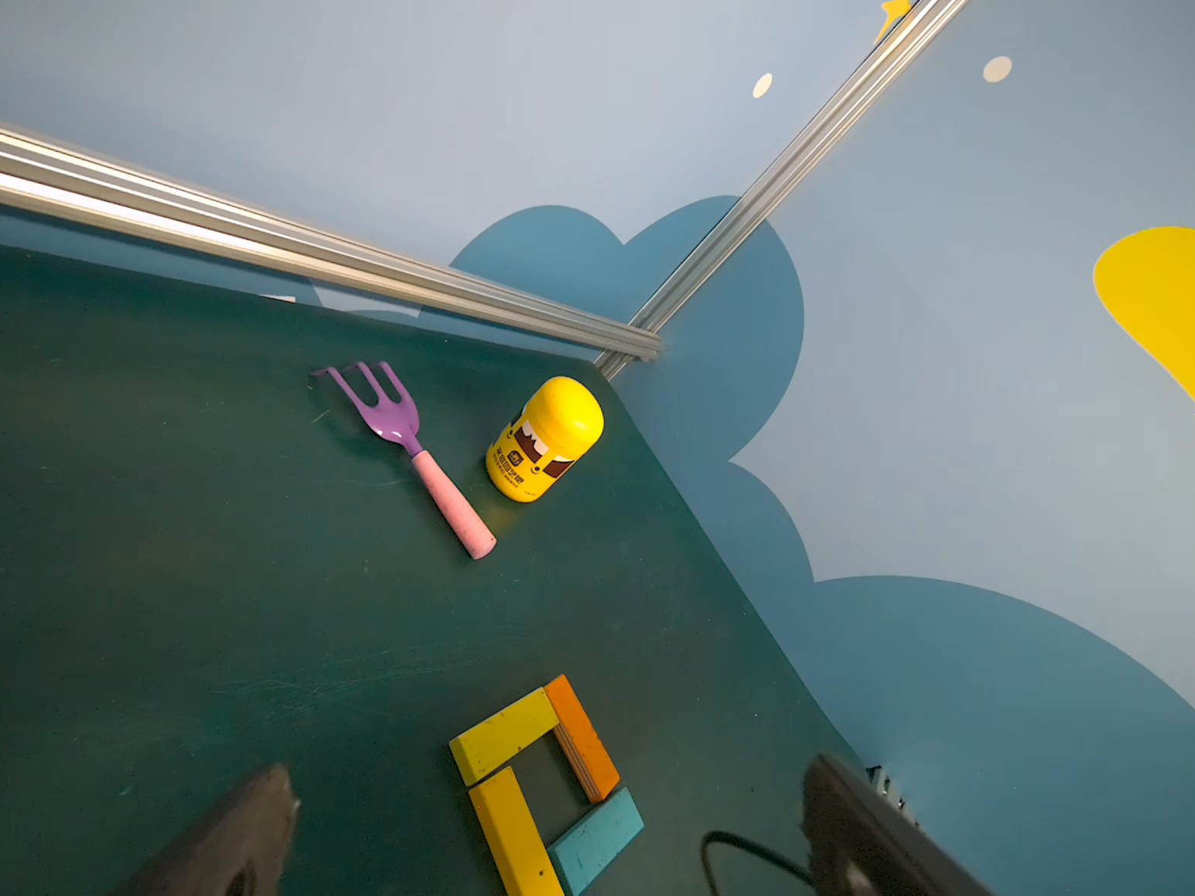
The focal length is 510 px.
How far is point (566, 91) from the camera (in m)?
0.46
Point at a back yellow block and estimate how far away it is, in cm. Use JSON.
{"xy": [491, 744], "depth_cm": 34.2}
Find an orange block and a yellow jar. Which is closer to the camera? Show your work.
Orange block: at (578, 737), depth ≈ 39.1 cm
Yellow jar: at (557, 424), depth ≈ 45.3 cm
Comparison: 39.1 < 45.3
Answer: orange block
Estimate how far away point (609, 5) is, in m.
0.42
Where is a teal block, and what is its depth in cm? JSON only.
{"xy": [609, 827], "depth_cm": 36.7}
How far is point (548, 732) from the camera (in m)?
0.39
